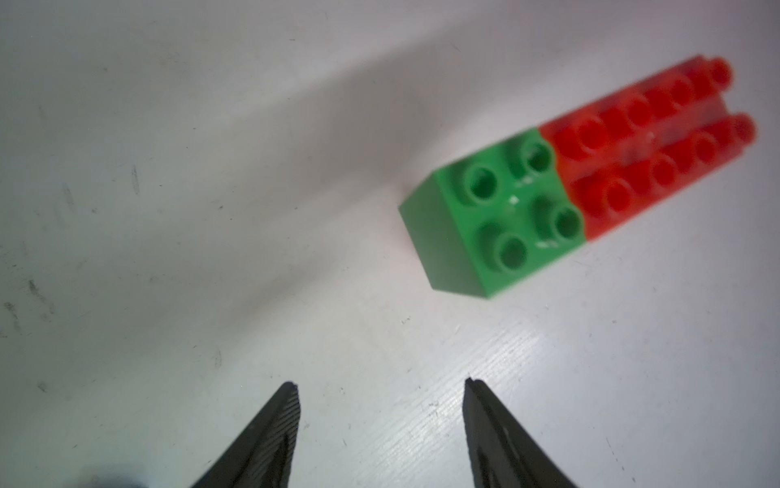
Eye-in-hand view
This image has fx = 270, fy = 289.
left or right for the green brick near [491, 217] right
